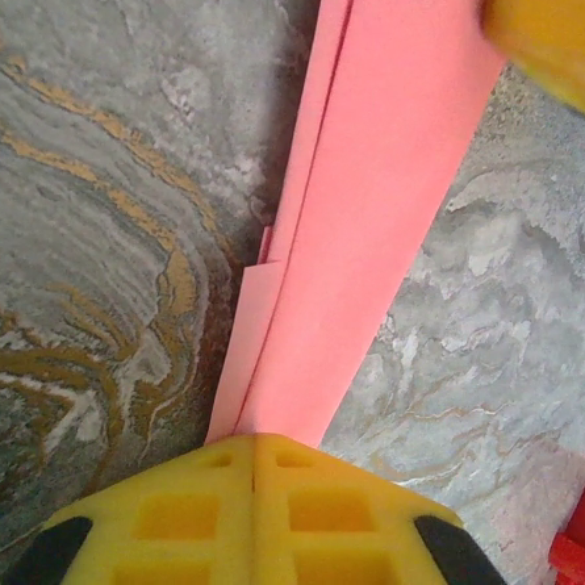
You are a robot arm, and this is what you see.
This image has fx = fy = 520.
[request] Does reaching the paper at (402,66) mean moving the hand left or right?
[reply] I'm going with right.
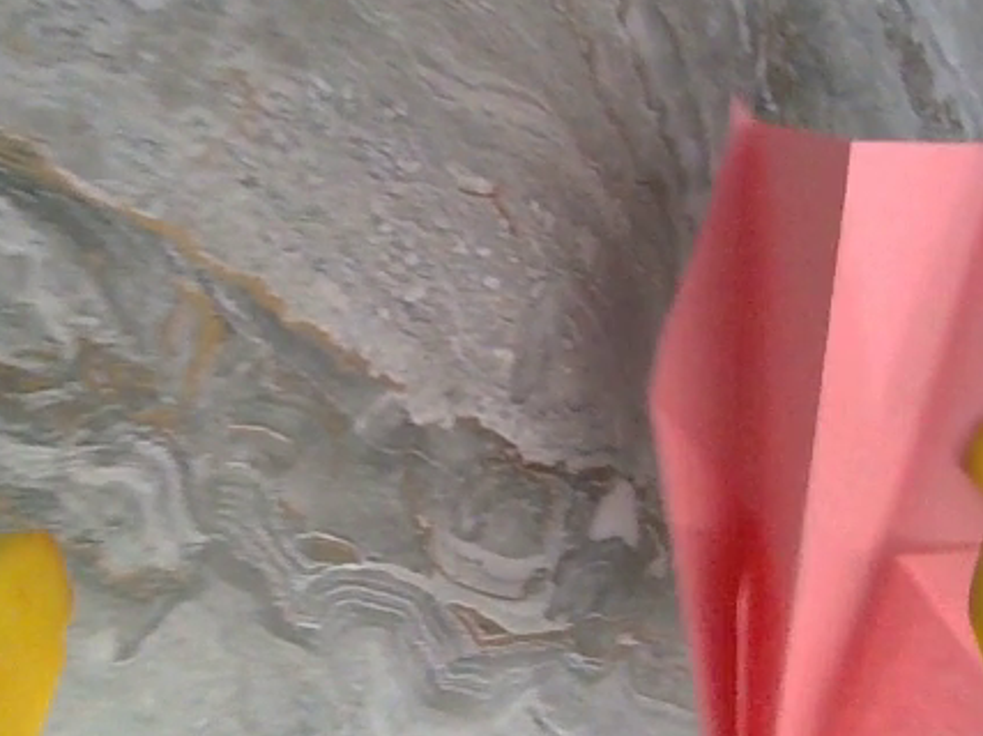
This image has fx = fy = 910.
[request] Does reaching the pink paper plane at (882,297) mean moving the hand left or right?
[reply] I'm going with right.
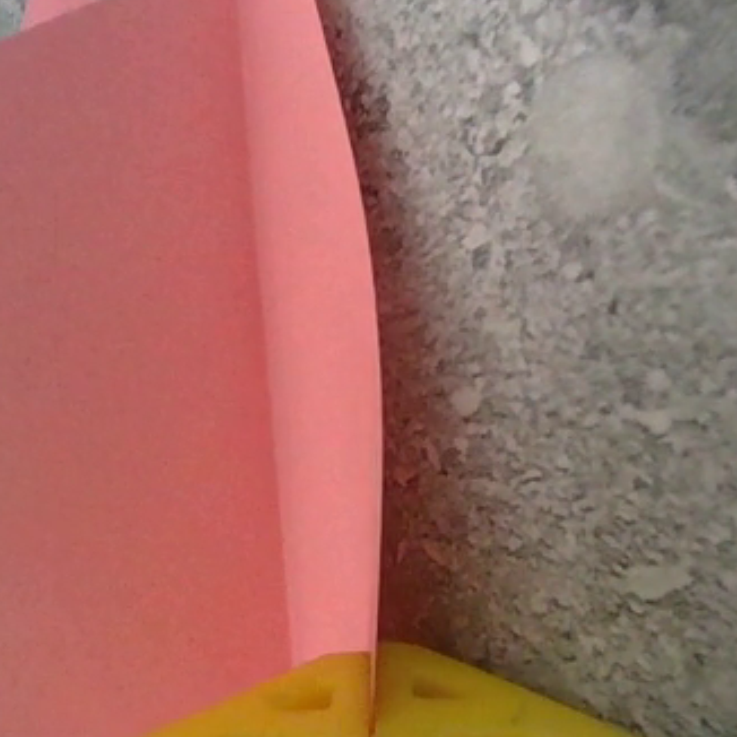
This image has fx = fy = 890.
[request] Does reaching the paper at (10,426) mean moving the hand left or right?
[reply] I'm going with left.
